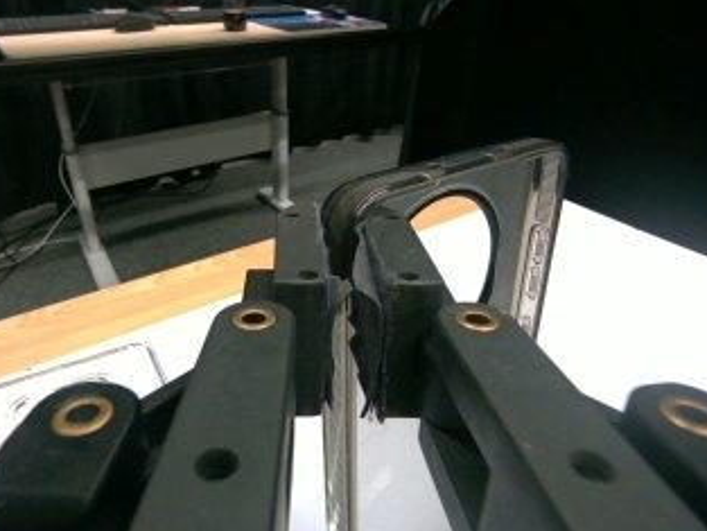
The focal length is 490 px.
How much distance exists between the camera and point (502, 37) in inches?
53.96

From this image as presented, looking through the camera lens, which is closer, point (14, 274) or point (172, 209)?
point (14, 274)

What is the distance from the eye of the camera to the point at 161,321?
38.5cm

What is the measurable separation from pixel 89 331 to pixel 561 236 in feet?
1.585

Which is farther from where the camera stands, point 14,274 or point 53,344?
point 14,274

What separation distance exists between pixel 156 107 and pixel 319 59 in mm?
820

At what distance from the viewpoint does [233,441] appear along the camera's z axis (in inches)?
2.09

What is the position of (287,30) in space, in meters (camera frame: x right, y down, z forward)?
(-0.168, -0.597, 1.231)

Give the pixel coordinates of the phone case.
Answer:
(504, 236)

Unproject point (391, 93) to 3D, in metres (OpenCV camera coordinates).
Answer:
(0.199, -0.921, 2.661)

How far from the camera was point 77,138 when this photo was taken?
1.645 meters

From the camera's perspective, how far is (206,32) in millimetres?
1193

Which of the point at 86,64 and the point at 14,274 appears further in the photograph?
the point at 14,274

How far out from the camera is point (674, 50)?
1.015 metres

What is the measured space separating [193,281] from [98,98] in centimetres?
153.0

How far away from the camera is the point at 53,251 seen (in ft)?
5.442

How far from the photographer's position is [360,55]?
241.7 centimetres

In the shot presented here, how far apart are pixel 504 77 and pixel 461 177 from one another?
1.404 metres
